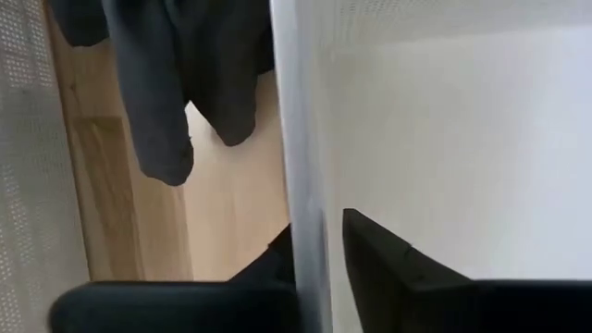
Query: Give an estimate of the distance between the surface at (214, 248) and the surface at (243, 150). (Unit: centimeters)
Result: 9.6
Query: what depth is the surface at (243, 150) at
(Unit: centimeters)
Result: 25.0
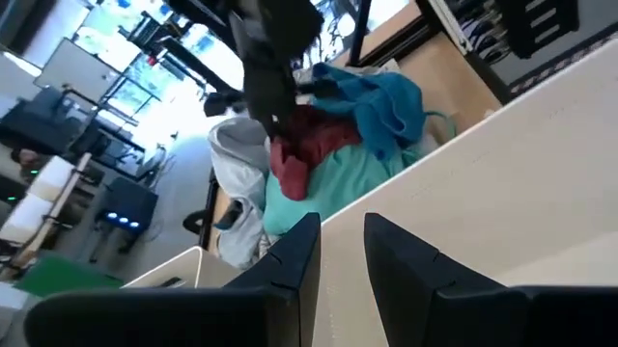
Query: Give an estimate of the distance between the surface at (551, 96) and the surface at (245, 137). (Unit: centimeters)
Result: 46.4
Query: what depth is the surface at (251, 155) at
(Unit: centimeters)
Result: 57.6
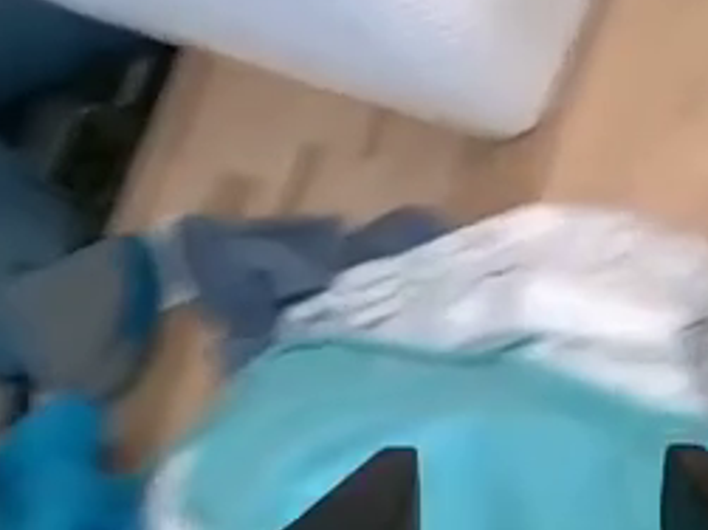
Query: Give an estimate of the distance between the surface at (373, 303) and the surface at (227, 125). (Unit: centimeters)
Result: 15.5
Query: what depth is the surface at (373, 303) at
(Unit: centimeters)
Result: 42.7
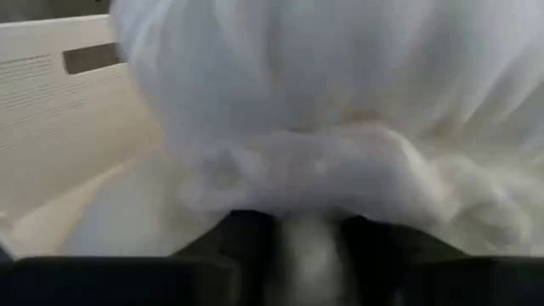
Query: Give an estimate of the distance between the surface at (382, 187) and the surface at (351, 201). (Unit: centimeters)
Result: 1.0
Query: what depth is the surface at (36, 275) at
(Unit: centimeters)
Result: 3.5
